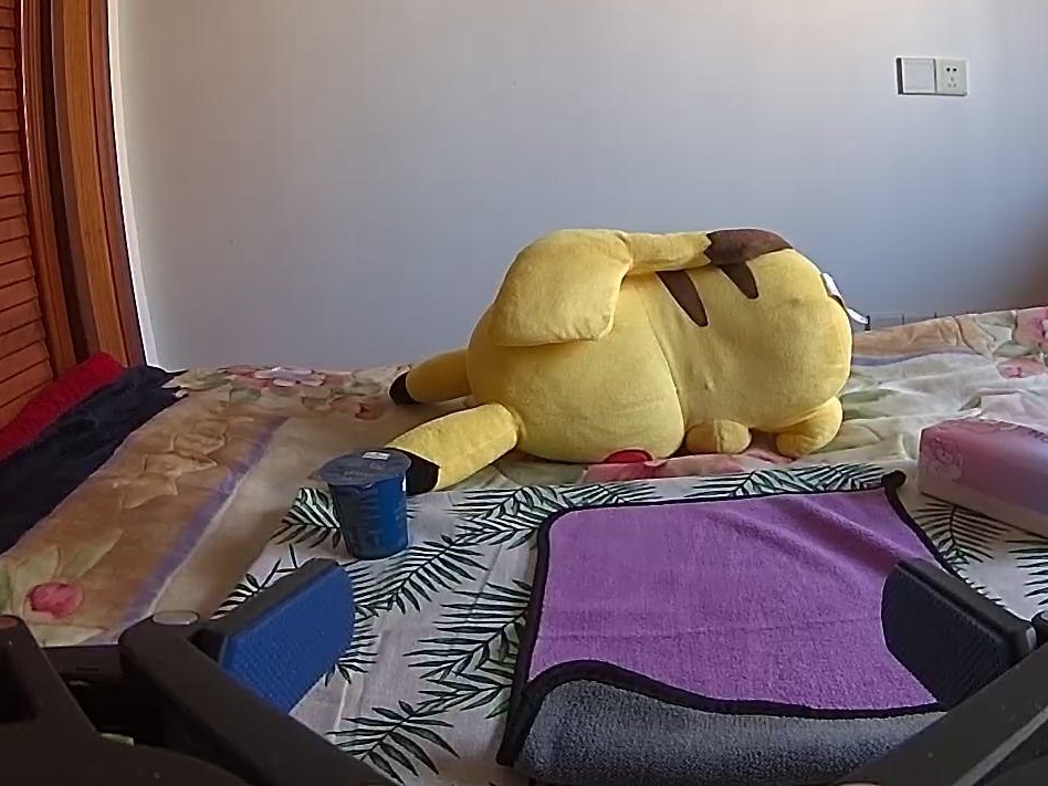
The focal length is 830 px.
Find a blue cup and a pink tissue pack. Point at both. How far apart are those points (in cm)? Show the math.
Blue cup: pixel (368, 501), depth ≈ 56.2 cm
Pink tissue pack: pixel (1020, 479), depth ≈ 55.9 cm
Offset across the image ≈ 47.6 cm
Depth offset = 56.2 - 55.9 = 0.3 cm
Distance = √(offset across the image² + depth offset²) = √(47.6² + 0.3²) = 47.6 cm
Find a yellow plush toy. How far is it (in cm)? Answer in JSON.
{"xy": [650, 352], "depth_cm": 77.8}
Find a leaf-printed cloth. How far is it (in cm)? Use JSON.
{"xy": [440, 584], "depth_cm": 54.5}
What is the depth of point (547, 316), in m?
0.74
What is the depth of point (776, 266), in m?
0.81
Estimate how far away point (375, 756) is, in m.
0.36
